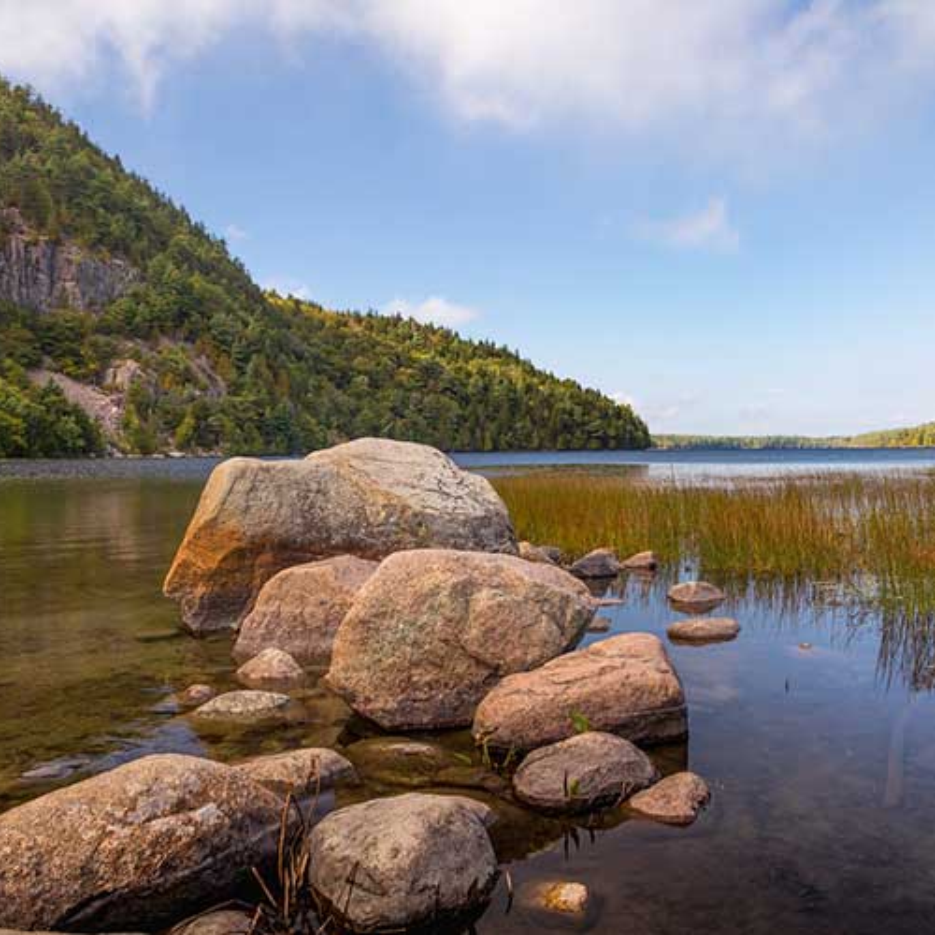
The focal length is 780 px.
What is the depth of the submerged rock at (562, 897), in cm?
364.5
